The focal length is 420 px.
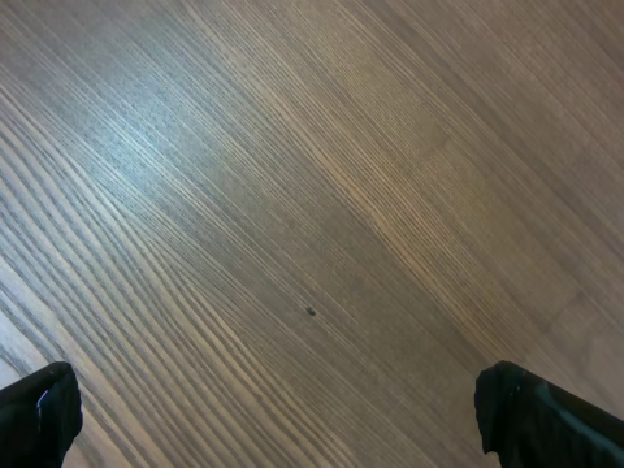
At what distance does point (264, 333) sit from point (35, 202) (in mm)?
169

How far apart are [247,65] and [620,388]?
0.388 metres

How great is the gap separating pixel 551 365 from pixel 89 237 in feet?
1.158

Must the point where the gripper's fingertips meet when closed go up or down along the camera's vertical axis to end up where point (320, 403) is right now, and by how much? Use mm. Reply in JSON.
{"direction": "down", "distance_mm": 81}

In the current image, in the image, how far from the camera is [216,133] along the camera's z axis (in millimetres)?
289

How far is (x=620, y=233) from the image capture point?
14.62 inches

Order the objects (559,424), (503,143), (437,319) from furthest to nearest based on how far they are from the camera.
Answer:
(503,143) → (437,319) → (559,424)

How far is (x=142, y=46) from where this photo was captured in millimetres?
282

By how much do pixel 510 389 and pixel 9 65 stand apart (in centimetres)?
32.2

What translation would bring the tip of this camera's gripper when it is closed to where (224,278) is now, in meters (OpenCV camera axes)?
(-0.052, -0.004, 0.185)

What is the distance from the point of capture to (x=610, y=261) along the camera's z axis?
0.365 m

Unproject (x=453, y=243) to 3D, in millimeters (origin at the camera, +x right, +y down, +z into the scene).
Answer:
(107, 7, 328)

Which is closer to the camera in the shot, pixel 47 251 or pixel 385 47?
pixel 47 251

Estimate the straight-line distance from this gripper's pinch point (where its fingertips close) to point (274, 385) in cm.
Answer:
19.8

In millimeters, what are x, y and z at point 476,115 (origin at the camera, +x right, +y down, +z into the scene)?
(131, -96, 347)

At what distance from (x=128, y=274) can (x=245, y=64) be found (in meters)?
0.168

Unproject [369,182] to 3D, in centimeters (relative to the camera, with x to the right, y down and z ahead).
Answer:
(4.2, -3.8, 31.5)

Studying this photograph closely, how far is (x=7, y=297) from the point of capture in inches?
9.59

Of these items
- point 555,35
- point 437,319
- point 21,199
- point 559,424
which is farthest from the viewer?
point 555,35

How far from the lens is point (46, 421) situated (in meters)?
0.079

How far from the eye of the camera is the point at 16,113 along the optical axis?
256mm

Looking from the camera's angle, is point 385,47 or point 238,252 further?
point 385,47

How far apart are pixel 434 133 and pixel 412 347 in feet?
0.539

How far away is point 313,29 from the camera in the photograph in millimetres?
318

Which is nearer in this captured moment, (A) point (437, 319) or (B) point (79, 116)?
(B) point (79, 116)

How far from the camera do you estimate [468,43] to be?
13.92 inches

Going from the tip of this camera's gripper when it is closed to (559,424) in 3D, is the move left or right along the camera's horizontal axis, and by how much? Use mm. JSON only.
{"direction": "right", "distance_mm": 49}
